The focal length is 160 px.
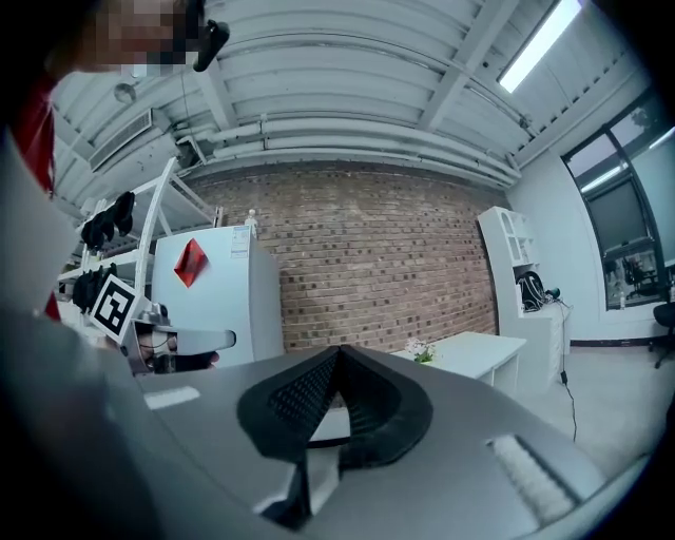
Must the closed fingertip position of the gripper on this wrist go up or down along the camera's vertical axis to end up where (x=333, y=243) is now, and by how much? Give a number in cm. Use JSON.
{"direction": "up", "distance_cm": 24.1}

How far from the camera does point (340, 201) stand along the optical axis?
1313 mm

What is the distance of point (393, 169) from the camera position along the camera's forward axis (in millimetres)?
1483

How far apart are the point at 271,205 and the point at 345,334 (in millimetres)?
1196

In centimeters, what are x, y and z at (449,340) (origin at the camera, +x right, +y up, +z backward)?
(90.2, -60.3, -109.5)

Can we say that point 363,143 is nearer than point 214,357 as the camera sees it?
No

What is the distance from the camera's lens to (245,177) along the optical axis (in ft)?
4.183

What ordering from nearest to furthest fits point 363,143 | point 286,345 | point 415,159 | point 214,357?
1. point 214,357
2. point 286,345
3. point 363,143
4. point 415,159

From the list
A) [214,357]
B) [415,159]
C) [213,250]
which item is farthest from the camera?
[415,159]

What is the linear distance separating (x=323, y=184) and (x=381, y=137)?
70.6 cm

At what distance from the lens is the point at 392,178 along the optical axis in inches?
56.99

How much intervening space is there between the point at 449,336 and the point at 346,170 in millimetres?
1806

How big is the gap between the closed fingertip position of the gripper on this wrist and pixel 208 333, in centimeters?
16.8

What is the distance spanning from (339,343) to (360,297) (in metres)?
0.364

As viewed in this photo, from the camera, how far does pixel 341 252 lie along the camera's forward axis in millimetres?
1219

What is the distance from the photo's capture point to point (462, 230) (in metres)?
1.421

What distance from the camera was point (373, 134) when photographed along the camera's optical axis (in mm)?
1188

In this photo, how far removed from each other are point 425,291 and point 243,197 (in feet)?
5.843

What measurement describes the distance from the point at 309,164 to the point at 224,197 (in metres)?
0.869

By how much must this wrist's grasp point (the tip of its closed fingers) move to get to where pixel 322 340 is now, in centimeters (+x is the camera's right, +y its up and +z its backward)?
(-12.2, -46.5, -95.9)

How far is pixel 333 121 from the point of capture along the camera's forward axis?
97.9cm

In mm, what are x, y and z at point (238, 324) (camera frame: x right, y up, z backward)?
(-353, -199, -482)

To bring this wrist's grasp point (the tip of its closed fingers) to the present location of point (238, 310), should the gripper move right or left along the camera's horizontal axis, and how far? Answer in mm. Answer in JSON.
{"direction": "left", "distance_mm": 349}

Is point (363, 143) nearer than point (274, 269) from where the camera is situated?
No

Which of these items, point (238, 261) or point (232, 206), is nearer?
point (238, 261)

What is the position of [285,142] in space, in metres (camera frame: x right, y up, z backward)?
(-0.463, 1.045, -1.099)

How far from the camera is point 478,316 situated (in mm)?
1238
